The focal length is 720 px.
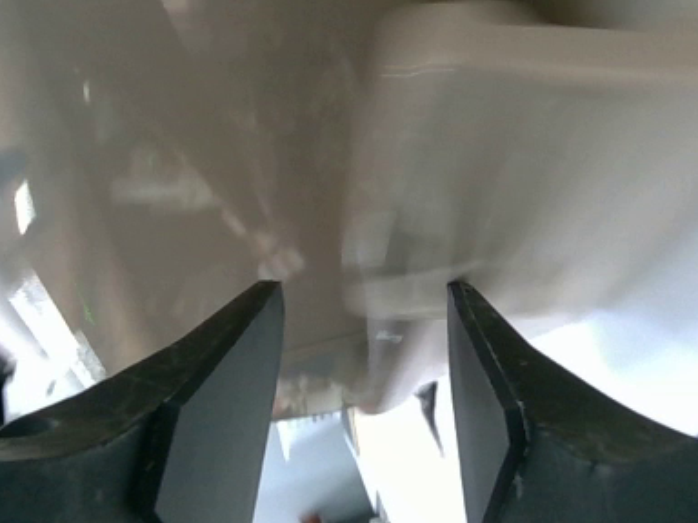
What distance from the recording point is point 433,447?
2.281 ft

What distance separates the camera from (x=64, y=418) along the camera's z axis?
8.3cm

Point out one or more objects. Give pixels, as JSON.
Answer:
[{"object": "pale latch", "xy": [557, 138]}]

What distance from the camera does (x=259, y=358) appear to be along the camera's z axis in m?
0.129

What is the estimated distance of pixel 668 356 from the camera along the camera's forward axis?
292mm

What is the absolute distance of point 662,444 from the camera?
0.225 ft

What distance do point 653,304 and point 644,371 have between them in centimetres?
3.6

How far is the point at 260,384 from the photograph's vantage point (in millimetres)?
131

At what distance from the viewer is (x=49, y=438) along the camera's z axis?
0.237 ft

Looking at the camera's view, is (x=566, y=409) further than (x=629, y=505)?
Yes

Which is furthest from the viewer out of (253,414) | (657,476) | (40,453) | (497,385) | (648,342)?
(648,342)

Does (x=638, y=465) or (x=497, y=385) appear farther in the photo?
(x=497, y=385)

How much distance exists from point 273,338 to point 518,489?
0.080m

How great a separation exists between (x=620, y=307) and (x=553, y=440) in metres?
0.270

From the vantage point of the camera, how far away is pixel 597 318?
343 mm

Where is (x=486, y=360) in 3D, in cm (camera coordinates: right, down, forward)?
(1.9, 1.4, 10.0)

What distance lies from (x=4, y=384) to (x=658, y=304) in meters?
0.516

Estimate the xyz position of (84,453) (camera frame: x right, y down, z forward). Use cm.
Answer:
(-2.2, 1.6, 6.4)
